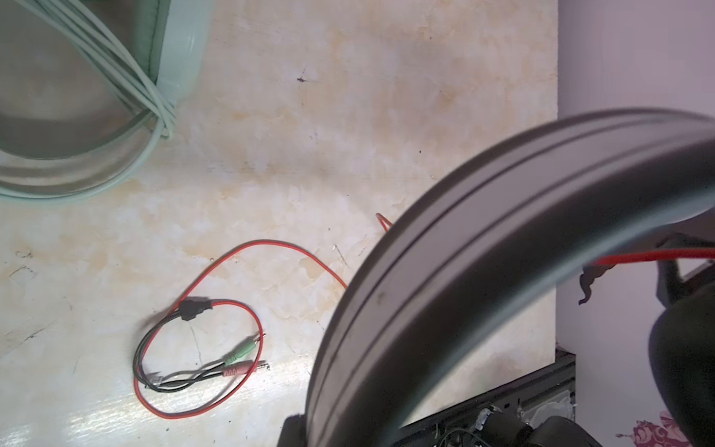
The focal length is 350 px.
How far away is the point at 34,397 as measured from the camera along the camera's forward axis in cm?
23.1

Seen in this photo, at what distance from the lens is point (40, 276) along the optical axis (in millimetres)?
235

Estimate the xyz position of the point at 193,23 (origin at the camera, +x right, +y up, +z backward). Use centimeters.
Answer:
(-11.2, 12.6, -22.5)

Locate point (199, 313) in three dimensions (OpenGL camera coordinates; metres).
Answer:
(-0.150, -0.079, -0.305)

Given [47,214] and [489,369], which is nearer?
[47,214]

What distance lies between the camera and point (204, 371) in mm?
308

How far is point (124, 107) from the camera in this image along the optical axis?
0.897ft

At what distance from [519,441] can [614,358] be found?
34.6 centimetres

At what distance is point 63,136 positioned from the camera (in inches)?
9.71

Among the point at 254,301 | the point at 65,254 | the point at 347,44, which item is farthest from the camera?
the point at 347,44

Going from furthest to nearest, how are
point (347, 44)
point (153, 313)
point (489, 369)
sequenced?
1. point (489, 369)
2. point (347, 44)
3. point (153, 313)

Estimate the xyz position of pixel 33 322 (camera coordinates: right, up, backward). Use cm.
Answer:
(-25.1, -7.1, -23.2)

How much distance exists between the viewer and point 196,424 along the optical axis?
307 mm

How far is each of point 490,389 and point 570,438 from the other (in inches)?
5.34

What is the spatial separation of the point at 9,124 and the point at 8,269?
10.0cm

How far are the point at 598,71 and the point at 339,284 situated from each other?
0.680 metres

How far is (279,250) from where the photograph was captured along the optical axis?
1.194 feet

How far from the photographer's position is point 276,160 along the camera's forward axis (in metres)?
0.363

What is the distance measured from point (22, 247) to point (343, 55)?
36.3 cm

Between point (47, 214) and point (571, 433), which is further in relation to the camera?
point (571, 433)

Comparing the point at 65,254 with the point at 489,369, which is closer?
the point at 65,254

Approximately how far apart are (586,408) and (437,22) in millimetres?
752

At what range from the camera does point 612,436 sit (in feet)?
2.400
